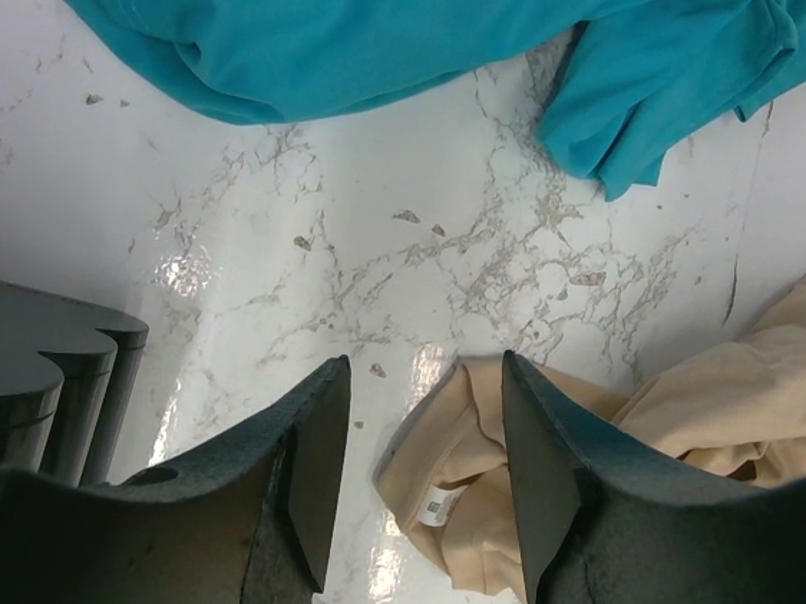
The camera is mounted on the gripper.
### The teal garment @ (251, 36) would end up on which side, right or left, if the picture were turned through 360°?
Left.

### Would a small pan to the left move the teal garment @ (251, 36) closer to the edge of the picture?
No.

